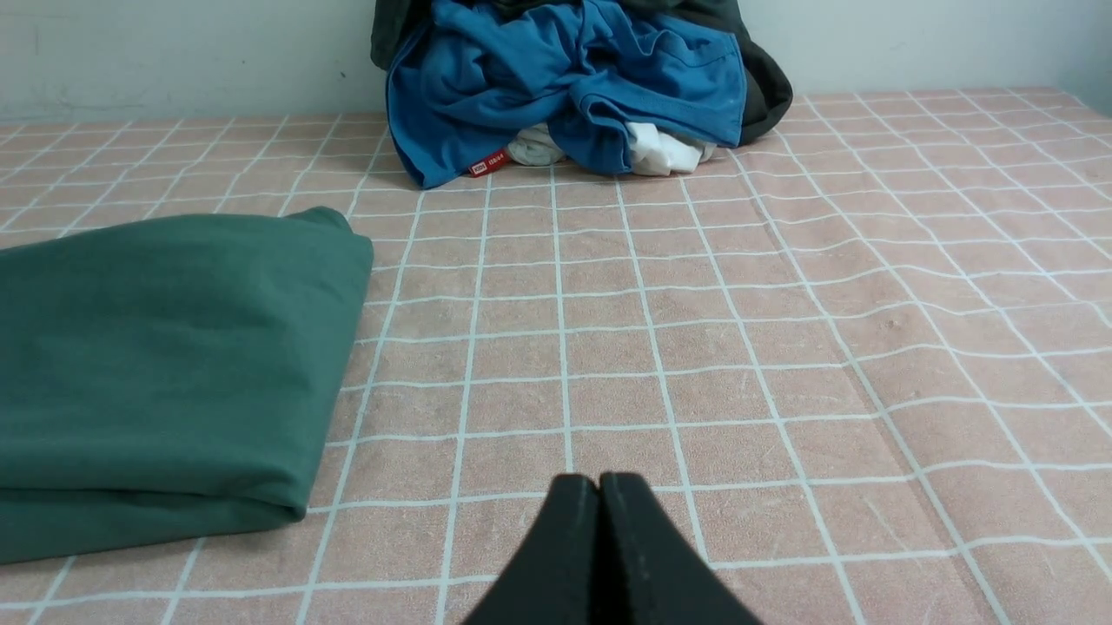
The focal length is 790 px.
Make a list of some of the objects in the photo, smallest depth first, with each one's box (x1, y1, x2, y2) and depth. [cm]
1. folded green cloth: [0, 207, 373, 563], 33.8 cm
2. blue cloth: [387, 0, 747, 188], 56.7 cm
3. white cloth: [506, 122, 715, 176], 57.3 cm

